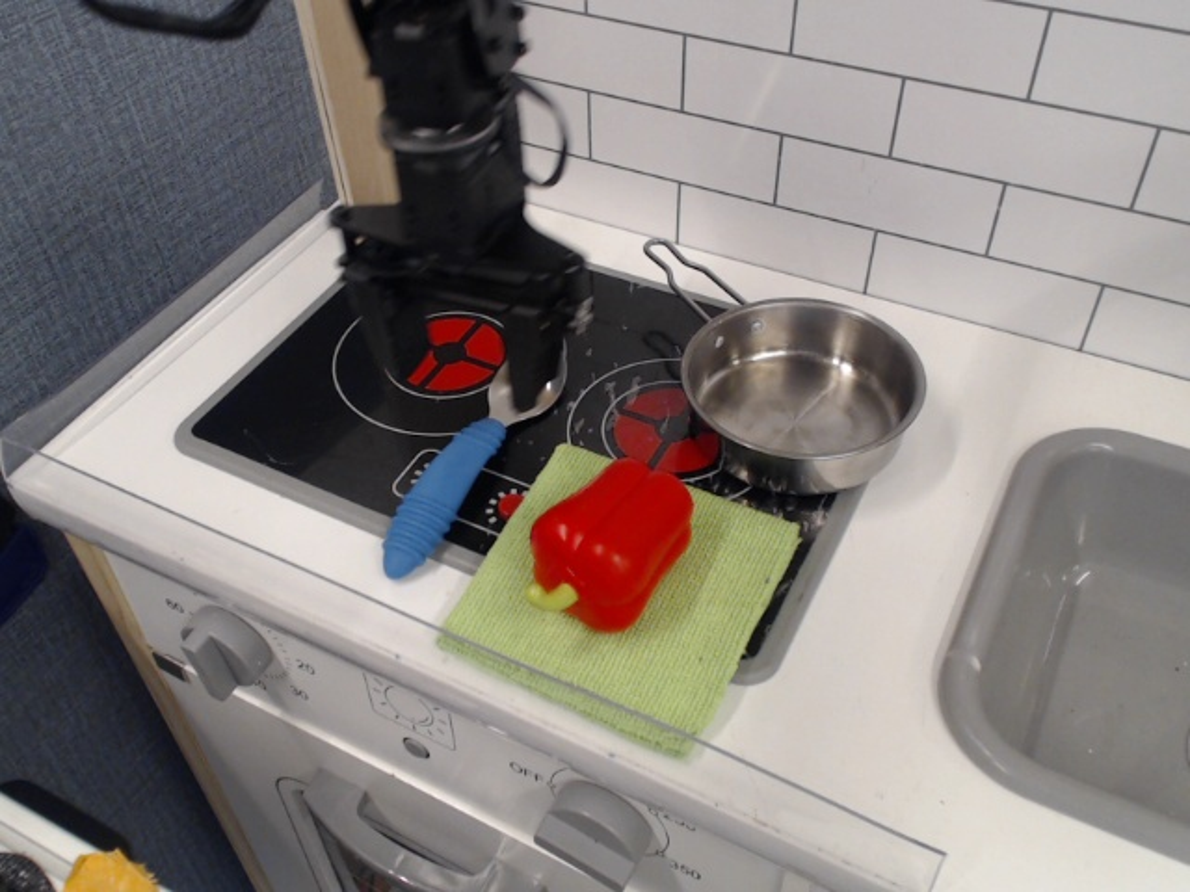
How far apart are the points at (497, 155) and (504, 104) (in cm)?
1.7
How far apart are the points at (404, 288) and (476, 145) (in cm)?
7.8
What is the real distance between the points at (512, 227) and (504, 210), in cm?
0.6
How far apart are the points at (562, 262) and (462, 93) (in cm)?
6.6
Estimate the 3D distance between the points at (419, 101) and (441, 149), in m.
0.02
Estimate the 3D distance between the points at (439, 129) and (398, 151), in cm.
1.5
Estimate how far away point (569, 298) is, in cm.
40.0
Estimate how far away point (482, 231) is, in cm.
39.5
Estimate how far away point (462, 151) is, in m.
0.36
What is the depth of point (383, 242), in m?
0.41
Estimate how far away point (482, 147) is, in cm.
36.9
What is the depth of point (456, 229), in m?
0.39
